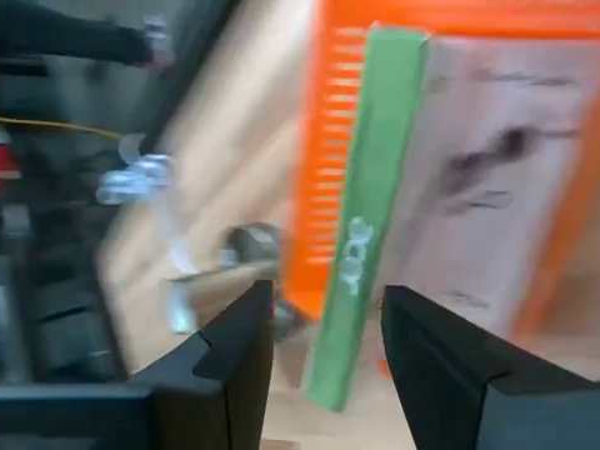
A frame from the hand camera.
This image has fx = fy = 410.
fingertip distance (the orange basket at (318, 198)):
9.8 centimetres
